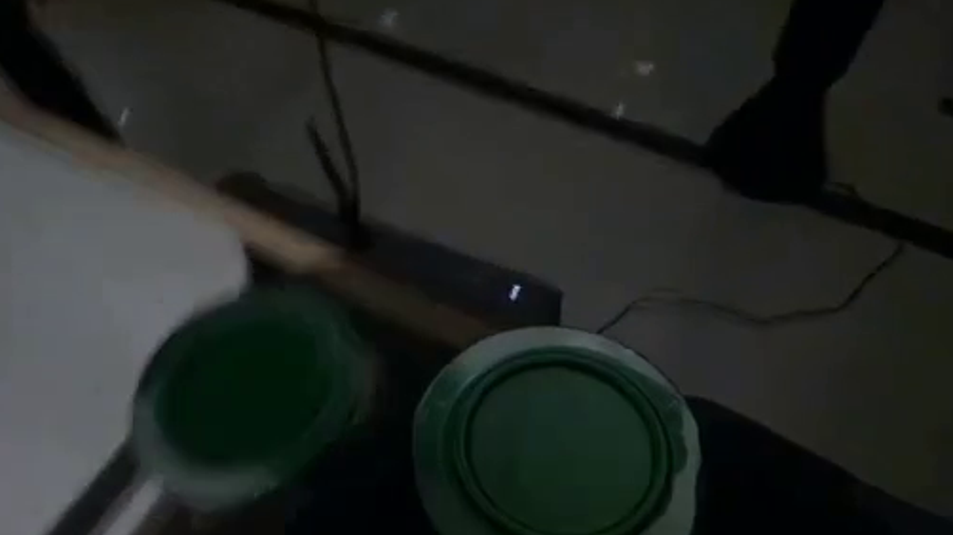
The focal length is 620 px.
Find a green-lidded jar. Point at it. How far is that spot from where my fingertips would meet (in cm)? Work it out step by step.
Where the fingertips would meet: at (560, 418), depth ≈ 10.9 cm
Green-lidded jar: at (255, 389), depth ≈ 11.8 cm
Forward = object depth - fingertip depth = 11.8 - 10.9 = 0.9 cm
Right of the fingertips ≈ -5.8 cm
Down from the fingertips ≈ -0.4 cm
Total distance = √(forward² + right² + down²) = √(0.9² + (-5.8)² + (-0.4)²) = 5.9 cm
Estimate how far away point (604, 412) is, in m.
0.10
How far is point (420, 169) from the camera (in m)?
1.51
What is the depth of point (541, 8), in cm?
181.8
